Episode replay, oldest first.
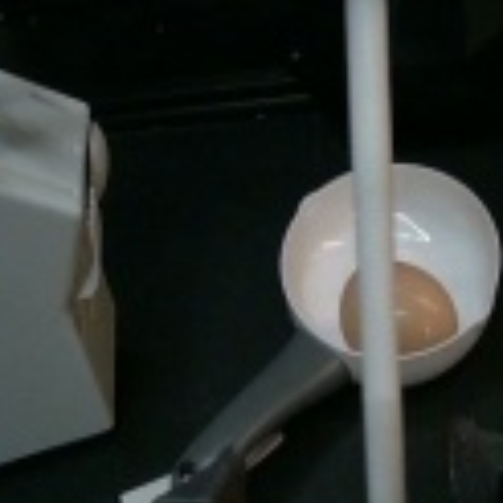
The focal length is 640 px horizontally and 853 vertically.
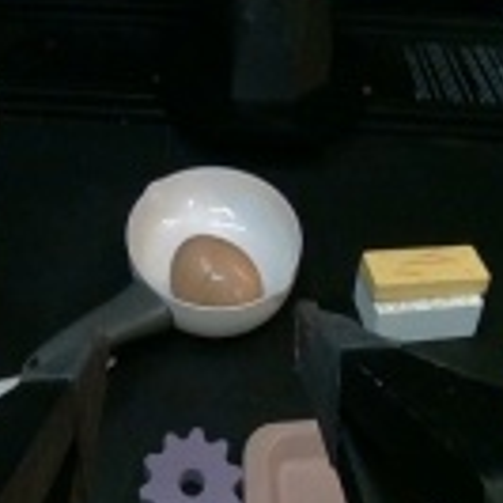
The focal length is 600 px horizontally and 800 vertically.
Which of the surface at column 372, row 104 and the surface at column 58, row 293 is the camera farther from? The surface at column 372, row 104
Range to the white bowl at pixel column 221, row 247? About 37.0 centimeters
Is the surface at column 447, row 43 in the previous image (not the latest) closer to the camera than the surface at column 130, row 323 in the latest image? No
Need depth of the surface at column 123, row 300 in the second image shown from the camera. About 33.6 centimeters
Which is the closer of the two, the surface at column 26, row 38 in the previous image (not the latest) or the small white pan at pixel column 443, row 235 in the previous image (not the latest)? The small white pan at pixel column 443, row 235 in the previous image (not the latest)
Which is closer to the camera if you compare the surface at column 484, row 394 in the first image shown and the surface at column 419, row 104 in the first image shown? The surface at column 484, row 394 in the first image shown
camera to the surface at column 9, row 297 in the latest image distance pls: About 37.1 centimeters
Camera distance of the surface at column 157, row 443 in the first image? About 31.8 centimeters
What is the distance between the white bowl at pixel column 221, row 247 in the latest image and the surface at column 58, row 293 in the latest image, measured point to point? About 10.9 centimeters
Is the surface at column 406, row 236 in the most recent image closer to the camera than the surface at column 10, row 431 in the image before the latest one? No
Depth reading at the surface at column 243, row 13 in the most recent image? About 49.1 centimeters
